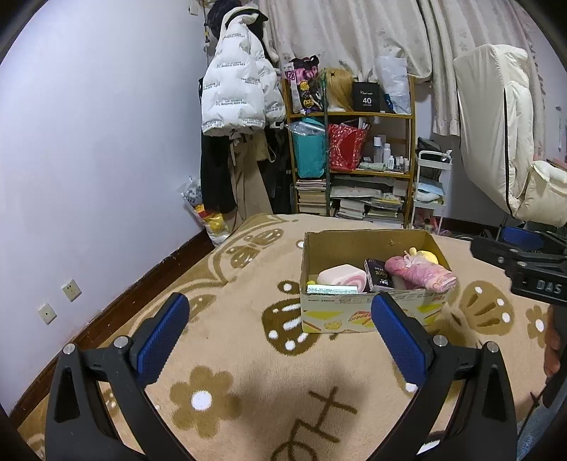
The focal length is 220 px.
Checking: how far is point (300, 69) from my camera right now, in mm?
The depth is 885 mm.
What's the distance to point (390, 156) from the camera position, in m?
Depth: 1.068 m.
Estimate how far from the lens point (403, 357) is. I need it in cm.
The depth is 6.8 cm.
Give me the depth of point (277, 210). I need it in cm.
Approximately 137.8 cm.
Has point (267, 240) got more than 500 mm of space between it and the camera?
Yes.
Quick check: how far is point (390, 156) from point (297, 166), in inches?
It's about 21.3 in.
